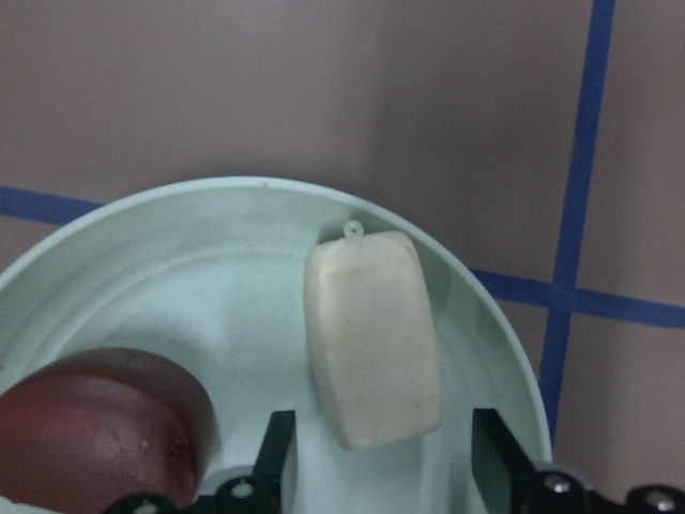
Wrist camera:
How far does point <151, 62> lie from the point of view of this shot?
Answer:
174 mm.
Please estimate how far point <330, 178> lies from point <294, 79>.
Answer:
38 mm.
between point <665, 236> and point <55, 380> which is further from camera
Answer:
Point <665, 236>.
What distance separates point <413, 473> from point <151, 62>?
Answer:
176 mm.
